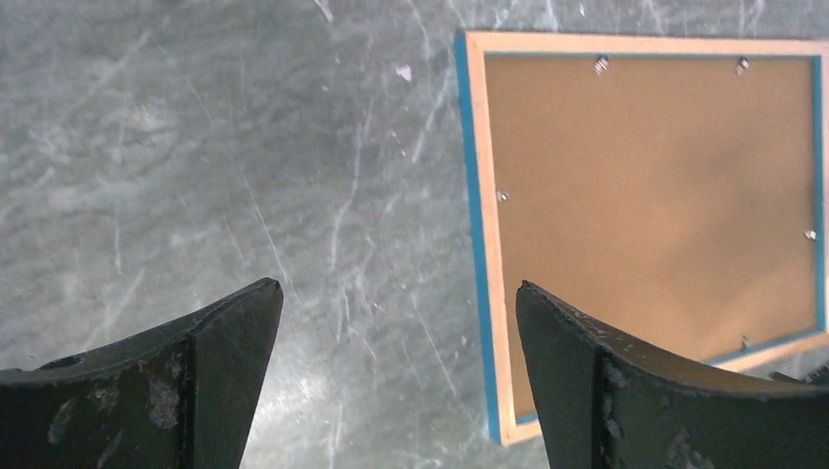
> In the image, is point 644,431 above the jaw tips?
no
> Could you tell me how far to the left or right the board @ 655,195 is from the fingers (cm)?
23 right
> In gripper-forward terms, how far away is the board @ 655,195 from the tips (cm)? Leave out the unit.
20
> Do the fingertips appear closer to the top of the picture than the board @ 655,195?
no
